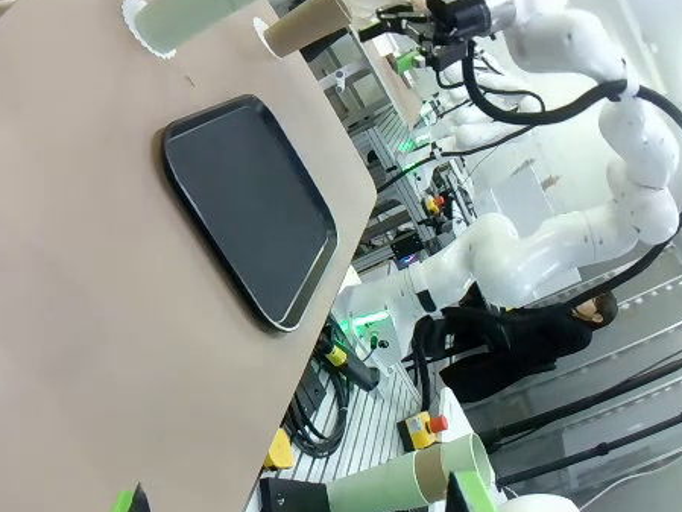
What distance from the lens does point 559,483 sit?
3.09 metres

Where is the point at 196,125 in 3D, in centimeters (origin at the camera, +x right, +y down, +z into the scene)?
(-16.5, -15.3, 61.1)

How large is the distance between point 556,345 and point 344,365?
7.705 ft

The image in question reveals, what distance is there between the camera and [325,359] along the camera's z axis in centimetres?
97.4

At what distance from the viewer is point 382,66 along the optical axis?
2.39 metres

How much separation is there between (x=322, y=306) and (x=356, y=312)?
42.5 centimetres

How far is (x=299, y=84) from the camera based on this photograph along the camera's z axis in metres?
1.05

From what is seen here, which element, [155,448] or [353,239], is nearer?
[155,448]

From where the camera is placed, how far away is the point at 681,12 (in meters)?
3.03

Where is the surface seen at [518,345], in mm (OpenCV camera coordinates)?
(1005, 490, 2960)

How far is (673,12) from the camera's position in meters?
3.11

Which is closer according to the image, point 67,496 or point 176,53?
point 67,496

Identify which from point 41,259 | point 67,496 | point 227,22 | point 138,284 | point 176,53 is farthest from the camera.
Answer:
point 227,22

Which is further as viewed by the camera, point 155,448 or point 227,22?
point 227,22

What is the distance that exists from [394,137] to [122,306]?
2550 millimetres

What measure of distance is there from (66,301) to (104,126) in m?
0.19

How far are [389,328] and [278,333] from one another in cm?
57.0

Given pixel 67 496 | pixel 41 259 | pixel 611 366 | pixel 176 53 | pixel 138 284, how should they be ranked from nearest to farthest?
pixel 67 496
pixel 41 259
pixel 138 284
pixel 176 53
pixel 611 366

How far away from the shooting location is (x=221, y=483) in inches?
16.13

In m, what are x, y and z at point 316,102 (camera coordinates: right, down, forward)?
(-0.048, -0.318, 1.110)

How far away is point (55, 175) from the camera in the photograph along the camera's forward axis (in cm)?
38.5

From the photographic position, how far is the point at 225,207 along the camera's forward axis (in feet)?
1.97

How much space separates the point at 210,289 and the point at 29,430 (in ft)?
0.83
